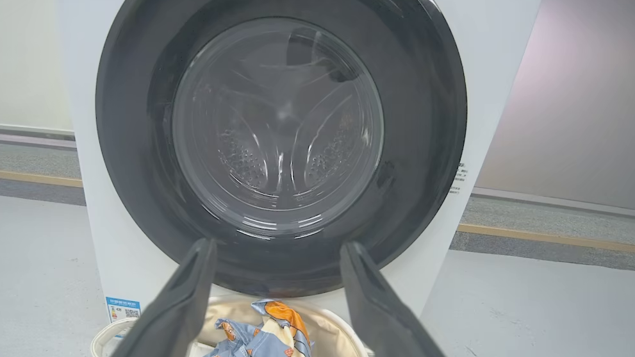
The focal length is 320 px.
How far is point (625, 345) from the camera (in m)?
0.851
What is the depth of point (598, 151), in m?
1.381
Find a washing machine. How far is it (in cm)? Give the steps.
Location: (288, 111)
Edge pixels: (79, 155), (484, 155)
Size in the image = 484 − 79 = 405 px
Physical size ≈ 60.4 cm
Depth = focal length × physical size / size in the image = 320 × 60.4 / 405 = 47.7 cm
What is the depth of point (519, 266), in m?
1.188
